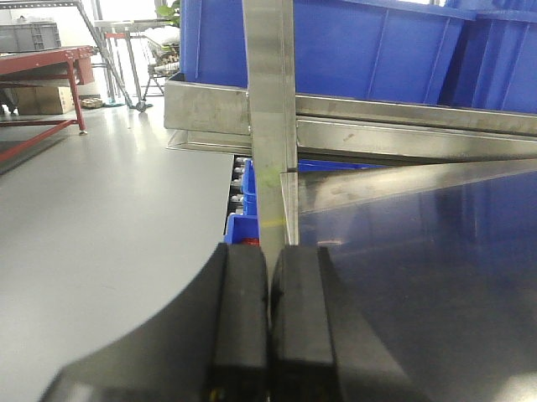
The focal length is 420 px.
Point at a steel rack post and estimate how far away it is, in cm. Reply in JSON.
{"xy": [268, 126], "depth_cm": 57.2}
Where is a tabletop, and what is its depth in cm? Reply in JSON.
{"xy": [436, 277], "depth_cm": 33.7}
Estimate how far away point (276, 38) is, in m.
0.522
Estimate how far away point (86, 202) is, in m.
2.431
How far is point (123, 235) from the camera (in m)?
2.040
